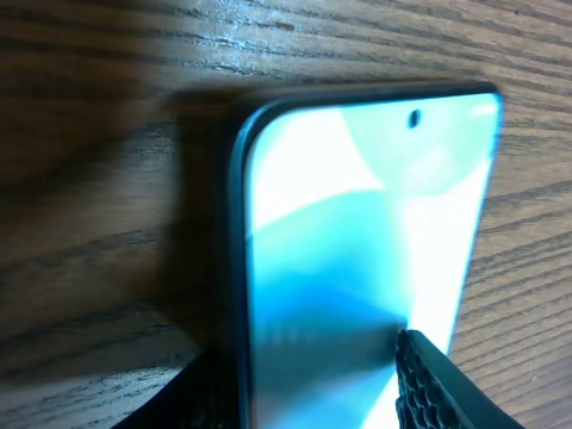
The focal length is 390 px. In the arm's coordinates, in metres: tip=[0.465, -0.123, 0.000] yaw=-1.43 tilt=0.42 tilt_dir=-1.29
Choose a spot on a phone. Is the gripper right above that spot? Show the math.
Phone: pixel (362, 159)
Where the gripper would land: (305, 352)
Gap right in the image ≈ 0.011 m
Gap up in the image ≈ 0.048 m
Image right, in the arm's axes = (cos(yaw), sin(yaw)) = (cos(-1.43), sin(-1.43)) = (0.140, -0.990)
Image up, in the arm's axes = (-sin(yaw), cos(yaw)) = (0.990, 0.140)
Move = gap right × image right + gap up × image up = 0.011 × (0.140, -0.990) + 0.048 × (0.990, 0.140) = (0.049, -0.004) m
New position = tip + move = (0.465, -0.123) + (0.049, -0.004) = (0.514, -0.127) m
Length of the move = √(0.049² + (-0.004)²) = 0.049 m
Lined up (within 0.02 m)? 0.049 ≥ 0.02, so no
